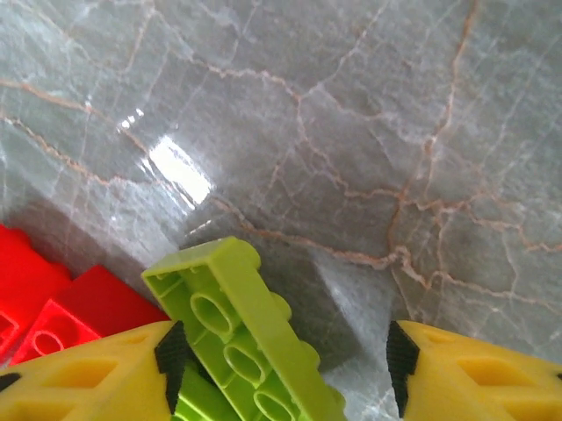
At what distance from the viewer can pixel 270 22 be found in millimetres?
75

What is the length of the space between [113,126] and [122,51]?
19 millimetres

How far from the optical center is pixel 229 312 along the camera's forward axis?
8.3 cm

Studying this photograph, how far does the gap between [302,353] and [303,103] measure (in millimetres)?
62

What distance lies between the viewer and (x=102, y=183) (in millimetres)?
96

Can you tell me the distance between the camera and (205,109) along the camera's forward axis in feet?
0.275

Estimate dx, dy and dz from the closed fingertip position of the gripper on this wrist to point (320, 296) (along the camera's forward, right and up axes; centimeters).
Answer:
(0.3, 1.0, 1.0)

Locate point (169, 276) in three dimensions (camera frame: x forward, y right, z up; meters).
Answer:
(0.092, -0.031, -0.019)

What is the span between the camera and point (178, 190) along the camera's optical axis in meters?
0.092

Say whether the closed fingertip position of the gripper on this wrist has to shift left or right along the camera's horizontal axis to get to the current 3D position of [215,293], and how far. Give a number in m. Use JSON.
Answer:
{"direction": "left", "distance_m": 0.017}

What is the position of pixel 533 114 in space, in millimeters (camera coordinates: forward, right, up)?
(73, 53, 20)

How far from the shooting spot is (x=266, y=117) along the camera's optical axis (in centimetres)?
8.2

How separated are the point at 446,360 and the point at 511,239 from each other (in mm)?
35

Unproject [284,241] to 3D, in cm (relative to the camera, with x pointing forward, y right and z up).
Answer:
(9.2, 0.0, -0.9)

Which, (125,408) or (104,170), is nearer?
(125,408)

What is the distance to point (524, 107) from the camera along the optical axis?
0.238 ft

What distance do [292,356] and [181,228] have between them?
45mm

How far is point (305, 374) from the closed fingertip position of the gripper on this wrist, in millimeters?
11

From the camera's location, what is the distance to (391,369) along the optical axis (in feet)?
0.302

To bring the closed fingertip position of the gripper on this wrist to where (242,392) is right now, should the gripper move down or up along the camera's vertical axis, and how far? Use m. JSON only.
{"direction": "down", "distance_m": 0.019}

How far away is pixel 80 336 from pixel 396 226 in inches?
3.45

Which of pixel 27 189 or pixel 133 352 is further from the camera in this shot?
pixel 27 189

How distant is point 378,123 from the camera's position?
7.8 centimetres

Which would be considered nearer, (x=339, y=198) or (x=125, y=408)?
(x=125, y=408)
